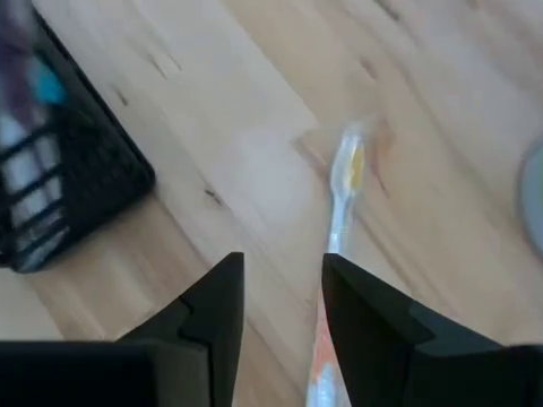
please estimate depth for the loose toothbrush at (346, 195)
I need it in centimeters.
roughly 20.4 cm

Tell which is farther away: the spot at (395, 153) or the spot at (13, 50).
the spot at (395, 153)

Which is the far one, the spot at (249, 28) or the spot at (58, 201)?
the spot at (249, 28)

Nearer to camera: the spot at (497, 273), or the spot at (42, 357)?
the spot at (42, 357)

